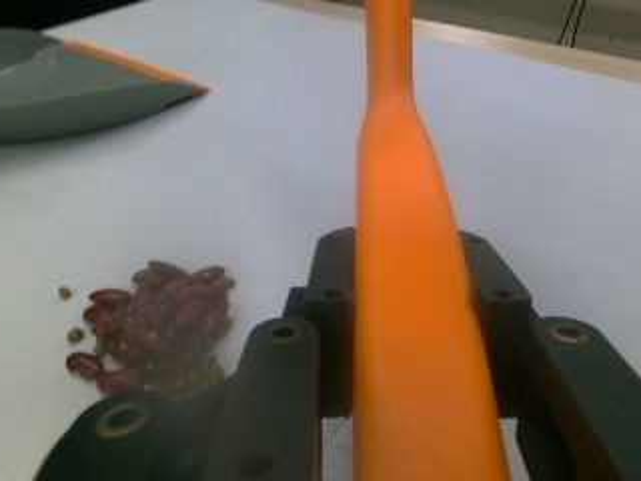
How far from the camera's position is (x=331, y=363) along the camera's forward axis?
7.9 cm

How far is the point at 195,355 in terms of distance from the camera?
5.96 inches

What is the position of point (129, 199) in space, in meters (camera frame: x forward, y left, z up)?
(0.227, 0.095, 0.021)

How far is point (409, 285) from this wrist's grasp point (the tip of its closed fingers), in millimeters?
31

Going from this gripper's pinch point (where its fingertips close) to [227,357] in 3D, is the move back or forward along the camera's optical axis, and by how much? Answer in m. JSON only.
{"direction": "forward", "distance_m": 0.042}

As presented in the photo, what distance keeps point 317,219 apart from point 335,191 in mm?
22

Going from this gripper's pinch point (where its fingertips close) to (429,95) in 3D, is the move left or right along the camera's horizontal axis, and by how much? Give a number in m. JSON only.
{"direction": "right", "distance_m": 0.054}

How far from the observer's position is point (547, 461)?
6.0 cm

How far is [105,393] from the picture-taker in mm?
148

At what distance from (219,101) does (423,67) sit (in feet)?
0.50

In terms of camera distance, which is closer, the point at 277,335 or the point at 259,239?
the point at 277,335

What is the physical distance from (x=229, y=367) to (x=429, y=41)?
12.65 inches

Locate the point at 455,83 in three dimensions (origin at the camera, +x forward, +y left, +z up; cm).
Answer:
(29.6, -9.5, 11.0)

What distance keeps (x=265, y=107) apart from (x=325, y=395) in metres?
0.24

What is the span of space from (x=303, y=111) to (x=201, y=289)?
15.4cm

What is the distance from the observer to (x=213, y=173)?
0.24 meters

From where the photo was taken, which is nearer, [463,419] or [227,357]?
[463,419]

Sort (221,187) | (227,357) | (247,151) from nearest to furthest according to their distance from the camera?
(227,357)
(221,187)
(247,151)

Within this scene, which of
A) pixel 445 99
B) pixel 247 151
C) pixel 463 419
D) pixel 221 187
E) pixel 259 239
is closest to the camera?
pixel 463 419

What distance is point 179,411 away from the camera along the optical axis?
63mm

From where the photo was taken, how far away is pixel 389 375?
6.9 cm

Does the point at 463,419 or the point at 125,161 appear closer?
the point at 463,419

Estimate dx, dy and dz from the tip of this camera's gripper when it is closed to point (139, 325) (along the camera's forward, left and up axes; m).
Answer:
(0.052, 0.084, -0.022)

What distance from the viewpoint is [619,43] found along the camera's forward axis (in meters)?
1.11

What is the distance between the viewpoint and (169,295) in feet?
0.56

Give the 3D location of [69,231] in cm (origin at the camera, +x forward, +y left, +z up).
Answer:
(21.2, 11.6, 0.4)

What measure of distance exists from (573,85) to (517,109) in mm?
58
